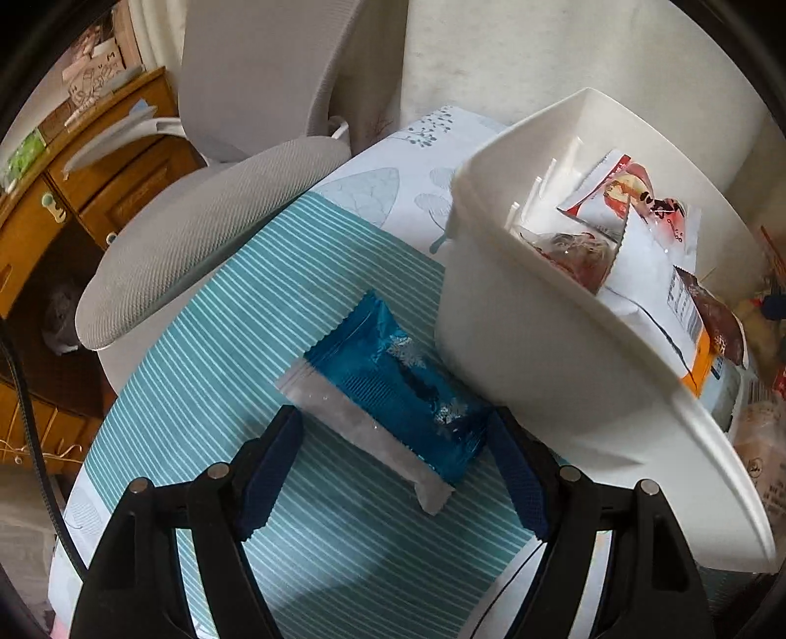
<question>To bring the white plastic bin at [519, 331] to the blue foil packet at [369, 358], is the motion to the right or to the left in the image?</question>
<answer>left</answer>
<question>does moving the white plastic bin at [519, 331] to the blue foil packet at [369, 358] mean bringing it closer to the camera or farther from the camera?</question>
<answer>farther</answer>
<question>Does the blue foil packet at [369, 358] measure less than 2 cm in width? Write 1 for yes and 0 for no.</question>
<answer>0</answer>
